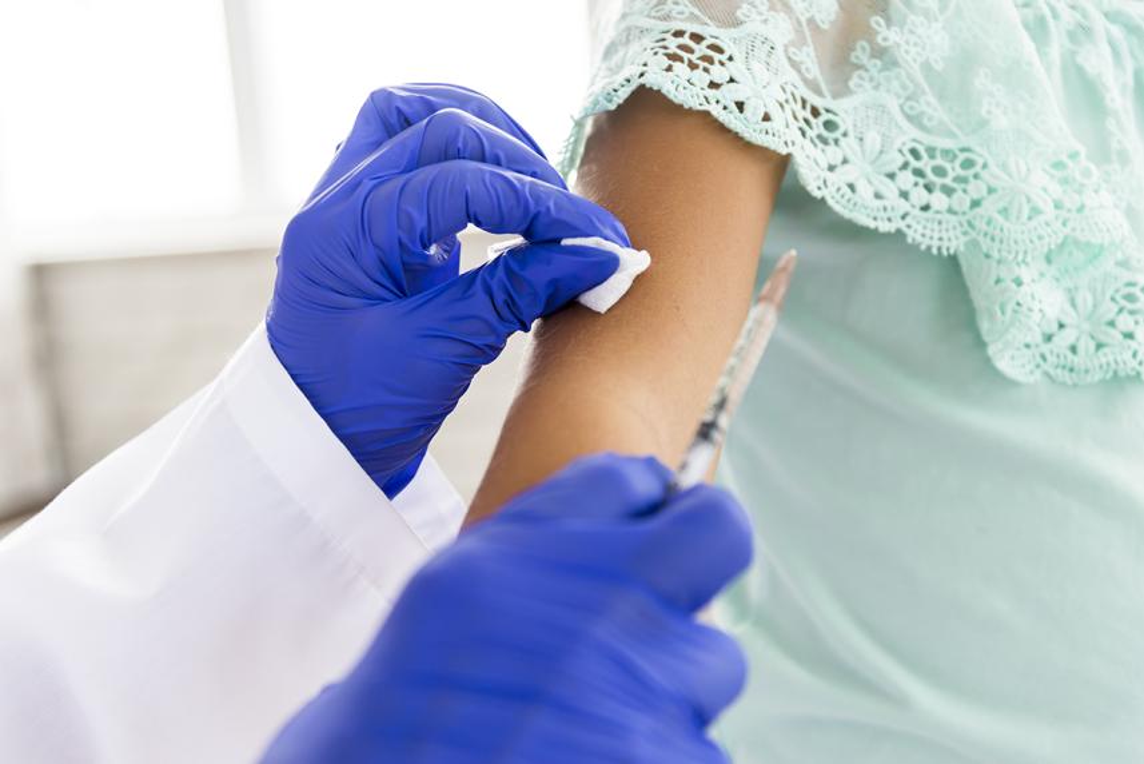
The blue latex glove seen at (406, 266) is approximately 0.098m in width.
